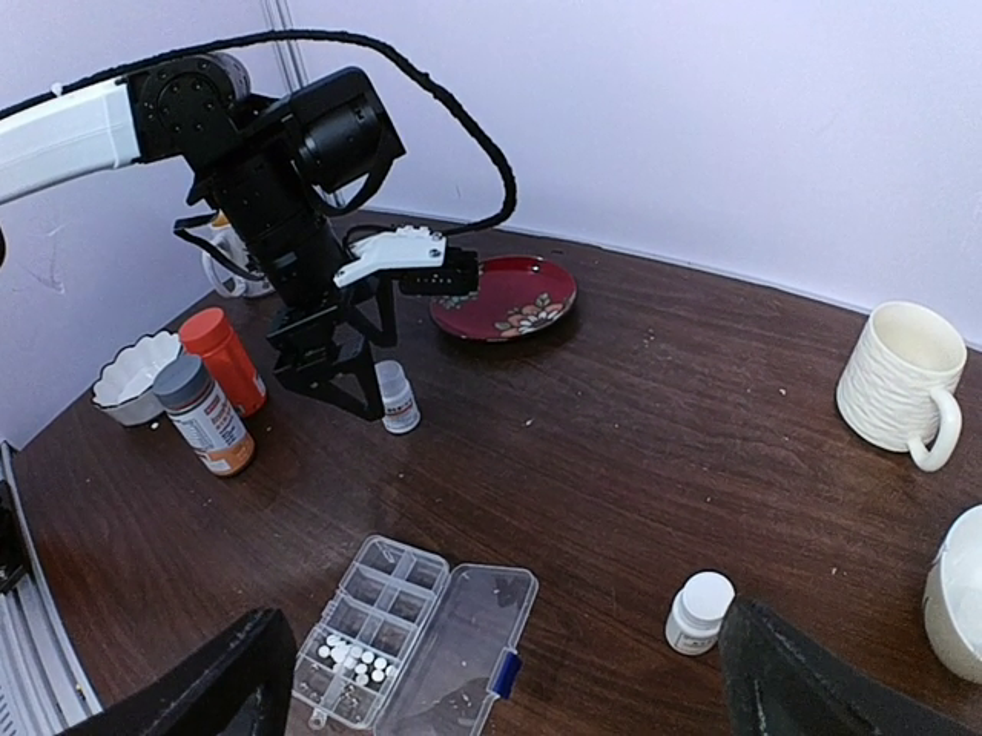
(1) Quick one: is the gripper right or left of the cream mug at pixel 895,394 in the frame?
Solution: Left.
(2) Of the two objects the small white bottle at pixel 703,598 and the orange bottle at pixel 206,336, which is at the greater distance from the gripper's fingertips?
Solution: The orange bottle.
